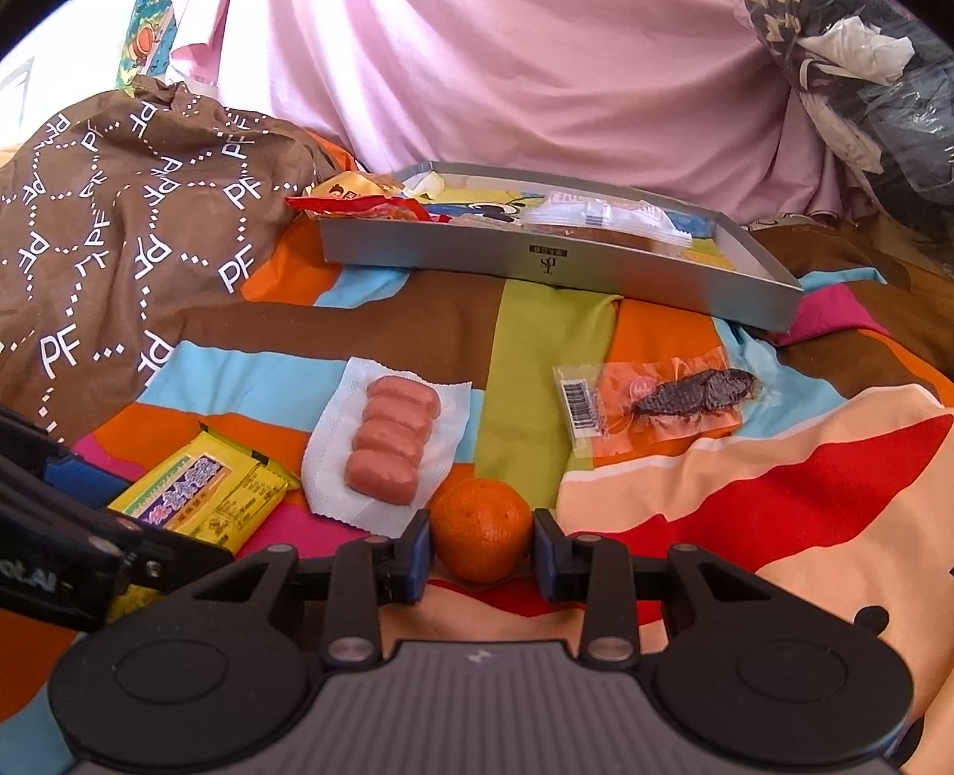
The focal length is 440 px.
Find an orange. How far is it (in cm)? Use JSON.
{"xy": [482, 523], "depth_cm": 12.8}
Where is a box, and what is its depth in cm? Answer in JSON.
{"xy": [760, 294], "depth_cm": 24.0}
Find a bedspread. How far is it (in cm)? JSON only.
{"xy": [210, 310], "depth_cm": 25.0}
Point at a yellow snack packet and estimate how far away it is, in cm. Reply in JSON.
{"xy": [213, 490], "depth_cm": 14.6}
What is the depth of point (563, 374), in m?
0.227
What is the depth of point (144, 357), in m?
0.205
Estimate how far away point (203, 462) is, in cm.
15.4
